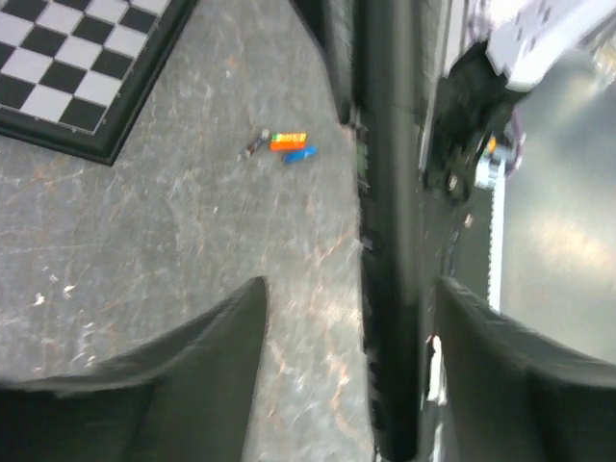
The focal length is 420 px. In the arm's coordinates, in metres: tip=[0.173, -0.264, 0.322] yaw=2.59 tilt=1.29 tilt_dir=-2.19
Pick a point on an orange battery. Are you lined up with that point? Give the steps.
Orange battery: pixel (285, 141)
Where the gripper would land if it went straight down: (350, 284)
Error right in the image ≈ -0.019 m
Error up in the image ≈ 0.258 m
Image right, in the arm's axes = (cos(yaw), sin(yaw)) = (cos(2.59), sin(2.59)) = (-0.852, 0.524)
Image up, in the arm's axes = (-sin(yaw), cos(yaw)) = (-0.524, -0.852)
Move = error right · image right + error up · image up = -0.019 · (-0.852, 0.524) + 0.258 · (-0.524, -0.852) = (-0.119, -0.230) m
Goal = tip + move = (0.173, -0.264) + (-0.119, -0.230) = (0.054, -0.494) m
Distance to move = √((-0.119)² + (-0.230)²) = 0.259 m
Lined up (within 0.02 m)? 0.259 ≥ 0.02, so no
